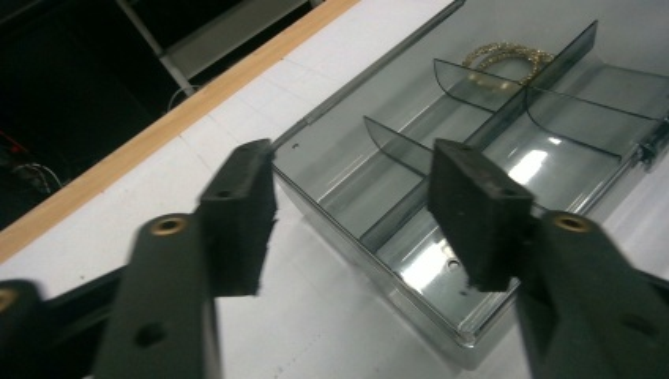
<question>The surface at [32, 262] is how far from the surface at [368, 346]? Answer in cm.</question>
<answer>26.8</answer>
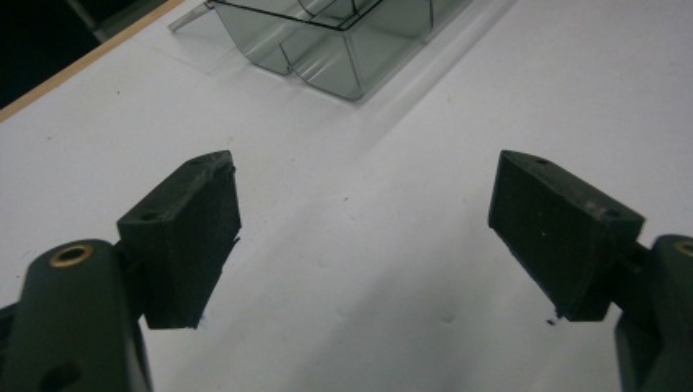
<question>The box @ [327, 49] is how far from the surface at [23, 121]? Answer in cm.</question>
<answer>28.4</answer>
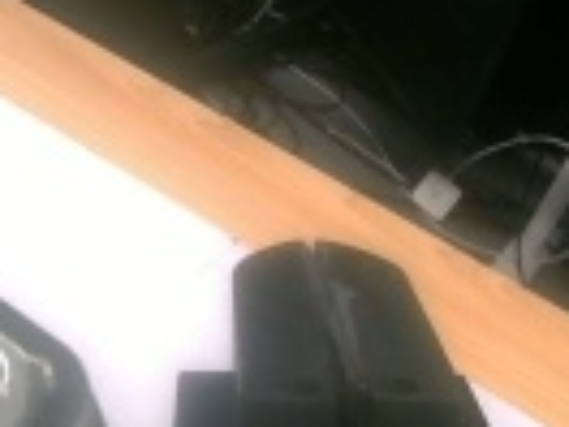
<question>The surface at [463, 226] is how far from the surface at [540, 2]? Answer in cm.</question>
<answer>39.8</answer>
